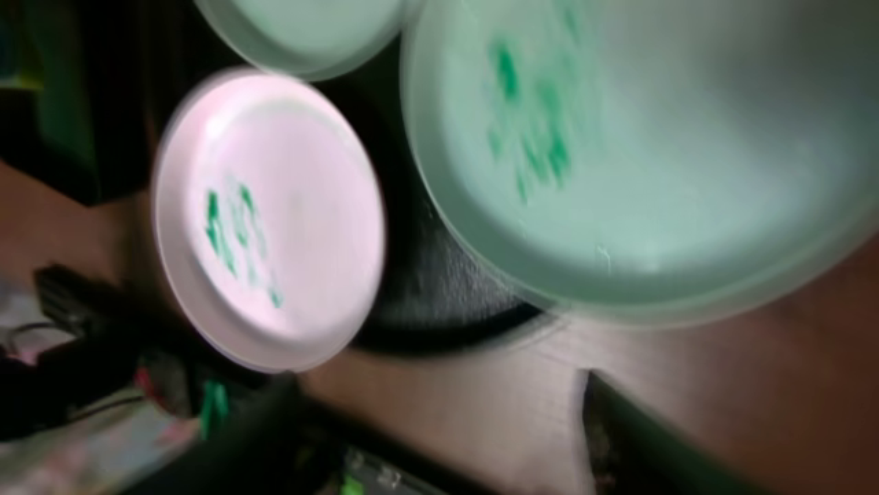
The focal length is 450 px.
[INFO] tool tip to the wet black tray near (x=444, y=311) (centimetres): 16
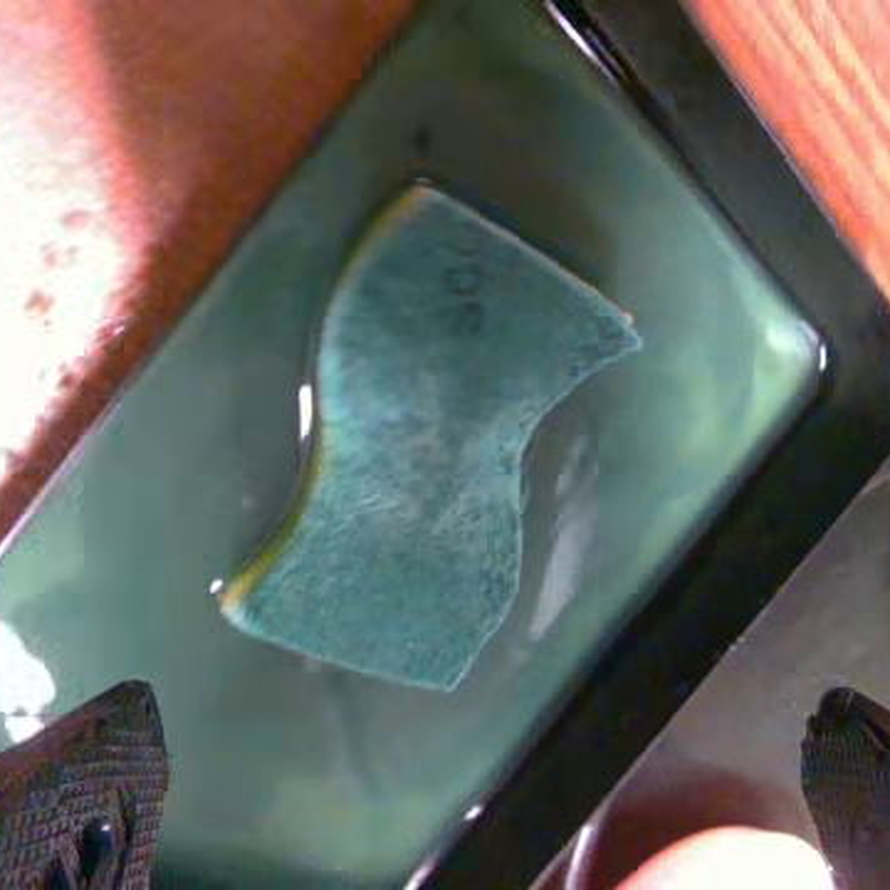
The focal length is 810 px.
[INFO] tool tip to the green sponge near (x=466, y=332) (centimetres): 11
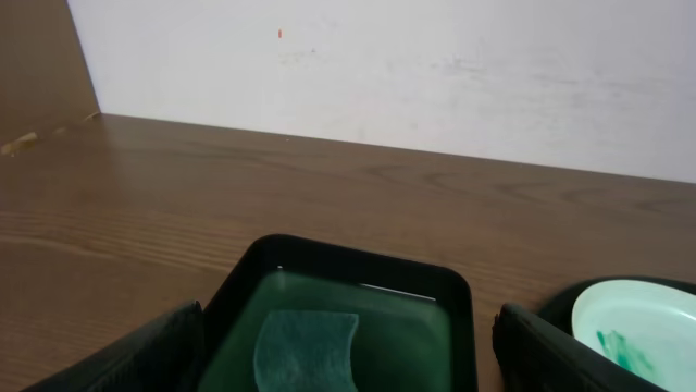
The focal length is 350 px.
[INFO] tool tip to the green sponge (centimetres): 17
